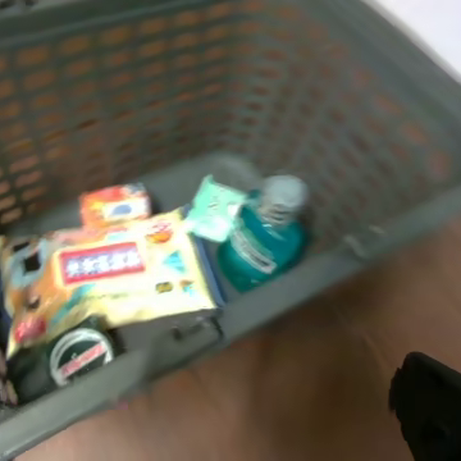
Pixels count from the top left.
<question>sideways offset the small orange box seen at <115, 204> vs gripper
(in cm)</question>
<answer>8.6 centimetres to the left</answer>
<question>The gripper tips — how far from the flat yellow packet seen at <105, 278>? (in cm)</question>
<answer>~33.5 centimetres</answer>
<question>Please estimate how far the round tin seen at <77, 356> lies ahead of the gripper tips along its pointing axis. (in cm)</question>
<answer>~22.5 centimetres</answer>
<question>Relative to the gripper, is the round tin seen at <77, 356> on the left? Write 1 for yes and 0 for no.</question>
<answer>1</answer>
<question>Between the teal bottle seen at <264, 237> and the green sachet seen at <215, 204>, which lies closer to the gripper fingers?</question>
<answer>The teal bottle</answer>
<question>Is the small orange box seen at <115, 204> still farther away than 17 centimetres along the line the tool tip is pointing? Write 1 for yes and 0 for no.</question>
<answer>1</answer>
